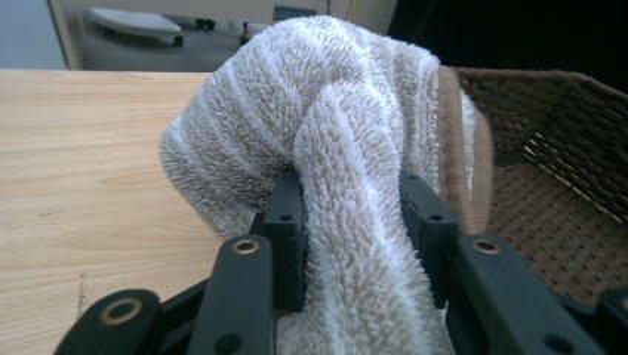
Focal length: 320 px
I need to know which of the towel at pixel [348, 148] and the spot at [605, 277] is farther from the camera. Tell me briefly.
The spot at [605, 277] is farther.

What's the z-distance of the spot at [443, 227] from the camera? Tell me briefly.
It's roughly 7.6 centimetres from the lens.

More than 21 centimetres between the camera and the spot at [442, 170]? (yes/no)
no

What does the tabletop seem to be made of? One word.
Wood

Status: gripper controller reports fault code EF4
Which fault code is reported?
Fault code EF4

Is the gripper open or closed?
It is partly closed, with fabric pinched between its fingers.

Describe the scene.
A black gripper has hold of a light grey-beige striped towel above a pale wooden surface. A brown woven basket is on the right. Part of a floor with what look like wheeled furniture bases shows in the background.

